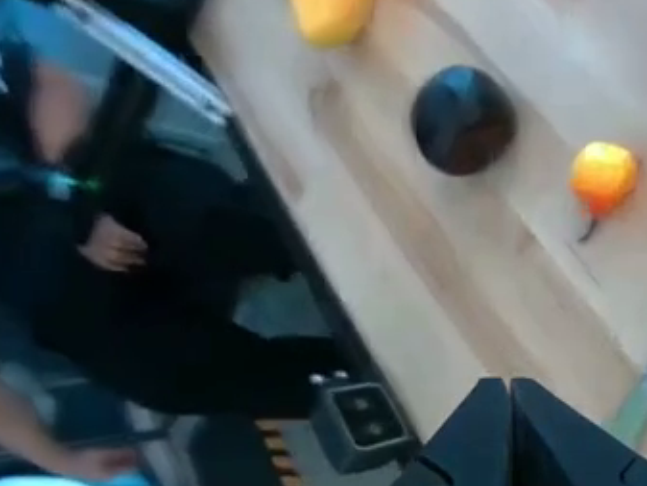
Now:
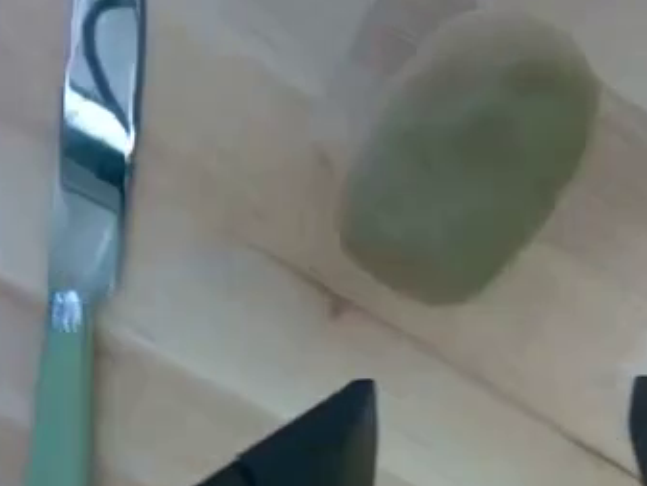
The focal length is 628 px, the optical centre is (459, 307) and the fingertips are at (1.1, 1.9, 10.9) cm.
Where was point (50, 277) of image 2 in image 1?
out of view
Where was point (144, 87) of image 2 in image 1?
out of view
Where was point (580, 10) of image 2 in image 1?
out of view
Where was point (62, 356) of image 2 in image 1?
[638, 407]
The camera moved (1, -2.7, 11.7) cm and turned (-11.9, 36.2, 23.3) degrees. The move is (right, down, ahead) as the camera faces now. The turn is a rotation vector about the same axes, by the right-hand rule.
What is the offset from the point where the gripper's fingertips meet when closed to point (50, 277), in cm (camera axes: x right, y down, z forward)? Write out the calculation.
In image 1: out of view, so can't triangulate
Depth by eye ≈ 18.1 cm
Right of the camera = (x - centre x) · depth / focal length = (50 - 459) · 18.1 / 628 = -11.8 cm
Down from the camera = (y - centre y) · depth / focal length = (277 - 307) · 18.1 / 628 = -0.9 cm
From the fingertips = (right, down, depth) - fingertips = (-11.8, -0.9, 18.1) - (1.1, 1.9, 10.9) = (-12.9, -2.8, 7.2) cm
Between the fingers? no
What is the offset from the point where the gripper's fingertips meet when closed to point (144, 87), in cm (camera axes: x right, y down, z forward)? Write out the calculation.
In image 1: out of view, so can't triangulate
Depth by eye ≈ 16.6 cm
Right of the camera = (x - centre x) · depth / focal length = (144 - 459) · 16.6 / 628 = -8.3 cm
Down from the camera = (y - centre y) · depth / focal length = (87 - 307) · 16.6 / 628 = -5.8 cm
From the fingertips = (right, down, depth) - fingertips = (-8.3, -5.8, 16.6) - (1.1, 1.9, 10.9) = (-9.4, -7.7, 5.7) cm
Between the fingers? no
